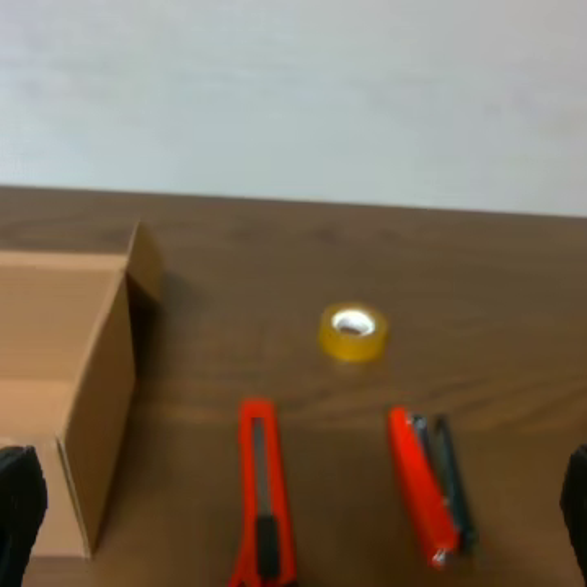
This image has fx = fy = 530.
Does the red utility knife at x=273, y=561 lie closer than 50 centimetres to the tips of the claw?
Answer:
yes
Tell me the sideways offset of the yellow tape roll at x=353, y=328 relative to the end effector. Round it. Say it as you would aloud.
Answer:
five centimetres right
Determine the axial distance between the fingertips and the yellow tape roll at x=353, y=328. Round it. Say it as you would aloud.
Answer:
thirty-three centimetres
